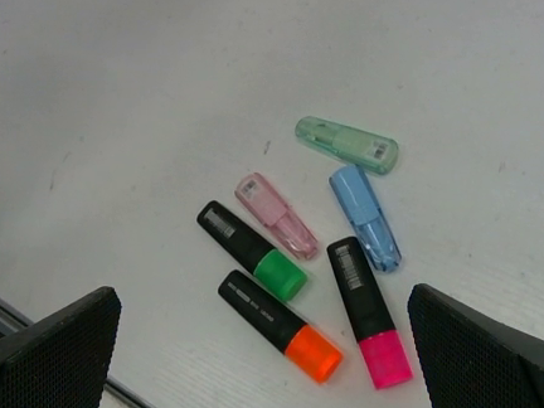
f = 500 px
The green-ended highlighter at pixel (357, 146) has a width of 2.5 cm.
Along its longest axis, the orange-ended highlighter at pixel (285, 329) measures 10.2 cm.
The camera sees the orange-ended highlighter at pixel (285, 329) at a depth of 34.3 cm.
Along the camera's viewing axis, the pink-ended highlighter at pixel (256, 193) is 38.8 cm out.
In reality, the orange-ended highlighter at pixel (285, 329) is 2.5 cm wide.
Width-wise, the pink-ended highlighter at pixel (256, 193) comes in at 2.4 cm.
